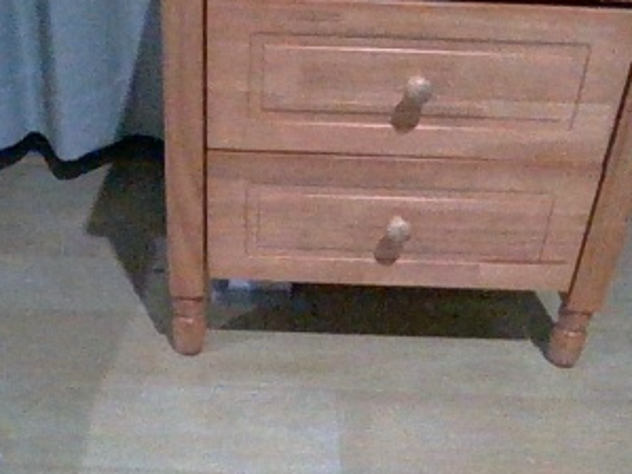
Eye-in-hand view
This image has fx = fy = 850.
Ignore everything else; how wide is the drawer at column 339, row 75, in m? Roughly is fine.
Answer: 0.14m.
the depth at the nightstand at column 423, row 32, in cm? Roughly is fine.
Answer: 71cm.
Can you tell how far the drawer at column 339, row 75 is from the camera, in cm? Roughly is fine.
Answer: 74cm.
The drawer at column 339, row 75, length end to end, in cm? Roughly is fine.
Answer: 36cm.
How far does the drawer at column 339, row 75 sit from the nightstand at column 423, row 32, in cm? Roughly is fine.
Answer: 8cm.
